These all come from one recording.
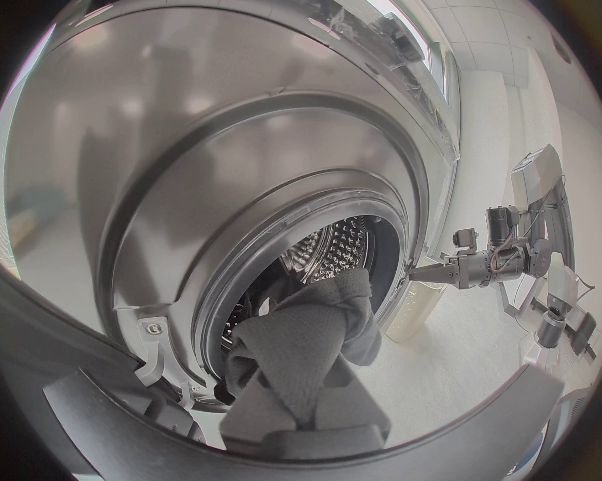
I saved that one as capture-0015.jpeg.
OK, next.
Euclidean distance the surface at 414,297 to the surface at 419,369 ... 0.344m
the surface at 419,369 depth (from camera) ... 0.491m
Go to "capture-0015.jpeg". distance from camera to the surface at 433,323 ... 0.749m
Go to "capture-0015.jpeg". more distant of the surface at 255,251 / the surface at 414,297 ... the surface at 414,297
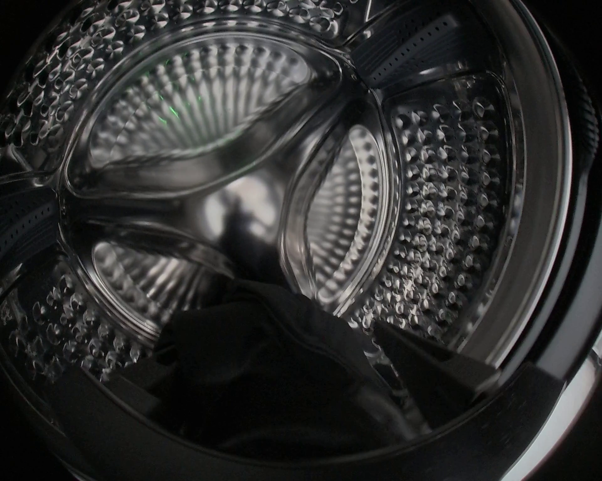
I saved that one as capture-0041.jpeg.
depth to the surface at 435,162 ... 0.179m
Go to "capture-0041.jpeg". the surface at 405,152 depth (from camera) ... 0.214m
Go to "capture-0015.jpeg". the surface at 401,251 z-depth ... 0.231m
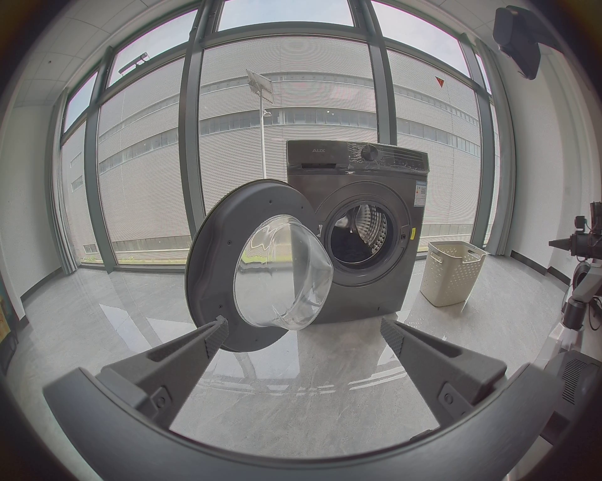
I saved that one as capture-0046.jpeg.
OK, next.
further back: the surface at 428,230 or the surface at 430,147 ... the surface at 428,230
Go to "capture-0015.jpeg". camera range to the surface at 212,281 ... 0.093m
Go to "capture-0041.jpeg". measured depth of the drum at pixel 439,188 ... 0.188m
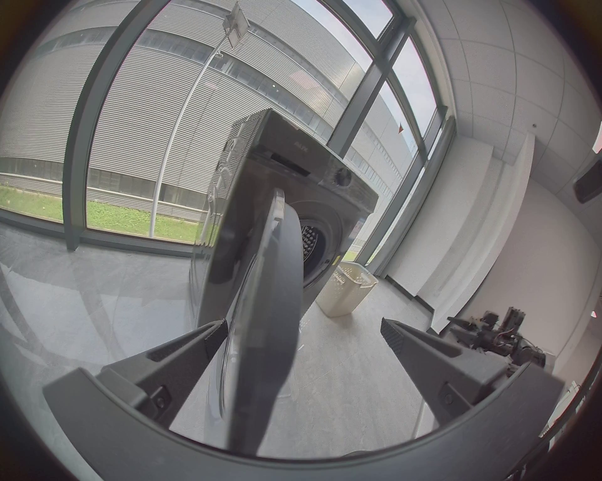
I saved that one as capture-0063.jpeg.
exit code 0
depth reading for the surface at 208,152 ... 0.771m
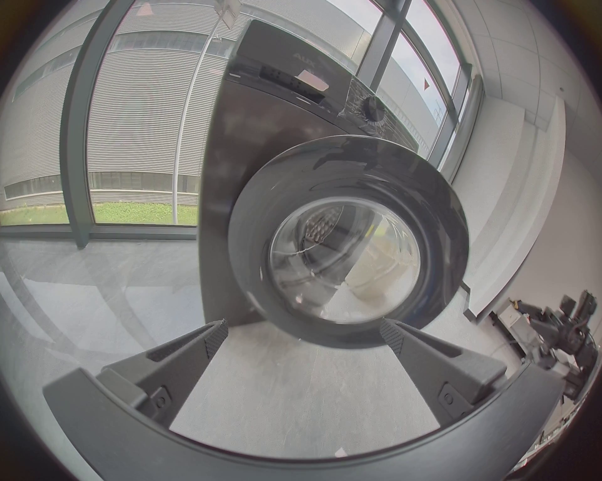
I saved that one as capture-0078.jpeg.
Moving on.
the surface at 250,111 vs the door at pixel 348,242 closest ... the surface at 250,111
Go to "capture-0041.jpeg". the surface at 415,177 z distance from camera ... 0.220m
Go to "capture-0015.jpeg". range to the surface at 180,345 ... 0.093m
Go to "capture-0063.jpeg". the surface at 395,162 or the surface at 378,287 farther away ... the surface at 378,287
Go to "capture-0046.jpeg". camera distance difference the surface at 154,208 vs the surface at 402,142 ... 0.152m
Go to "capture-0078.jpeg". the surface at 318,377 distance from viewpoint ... 0.499m
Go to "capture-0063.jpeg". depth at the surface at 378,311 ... 1.474m
